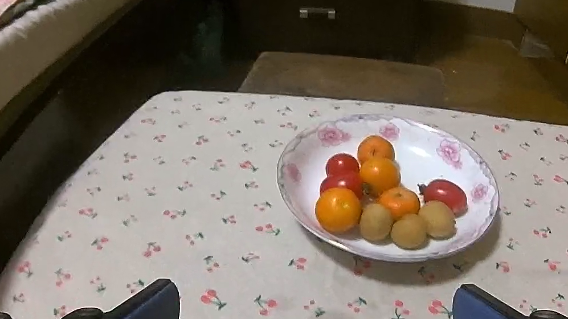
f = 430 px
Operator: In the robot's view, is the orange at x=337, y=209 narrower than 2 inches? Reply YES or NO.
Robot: YES
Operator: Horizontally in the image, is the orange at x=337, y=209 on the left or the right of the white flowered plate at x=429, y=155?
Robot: left
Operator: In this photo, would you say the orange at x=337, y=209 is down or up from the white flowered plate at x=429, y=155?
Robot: down
